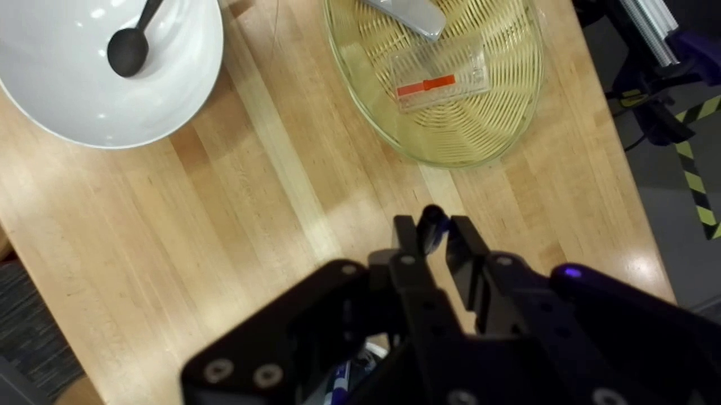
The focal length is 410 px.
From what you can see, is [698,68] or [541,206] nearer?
[541,206]

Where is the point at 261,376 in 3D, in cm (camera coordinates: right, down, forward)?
(-2.0, 3.5, 8.4)

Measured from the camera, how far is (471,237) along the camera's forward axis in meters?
0.149

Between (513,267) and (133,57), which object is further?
(133,57)

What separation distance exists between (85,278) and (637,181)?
1.719 m

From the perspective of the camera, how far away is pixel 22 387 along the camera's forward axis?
117.2 centimetres

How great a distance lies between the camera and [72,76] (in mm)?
355

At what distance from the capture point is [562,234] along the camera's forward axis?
436 mm

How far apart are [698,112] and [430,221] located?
183.0 centimetres

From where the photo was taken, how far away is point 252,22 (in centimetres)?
38.7

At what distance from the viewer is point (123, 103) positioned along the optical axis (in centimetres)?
37.2

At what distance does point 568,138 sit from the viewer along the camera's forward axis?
1.386ft

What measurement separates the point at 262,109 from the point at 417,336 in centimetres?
34.9

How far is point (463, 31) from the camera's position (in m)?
0.392

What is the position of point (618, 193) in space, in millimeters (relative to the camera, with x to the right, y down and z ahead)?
(269, -11, 434)

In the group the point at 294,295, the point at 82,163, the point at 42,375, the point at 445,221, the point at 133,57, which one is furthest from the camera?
the point at 42,375

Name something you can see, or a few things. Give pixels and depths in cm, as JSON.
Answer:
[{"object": "dark spoon", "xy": [128, 52], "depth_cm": 35.5}]

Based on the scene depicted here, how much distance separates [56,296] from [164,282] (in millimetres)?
105
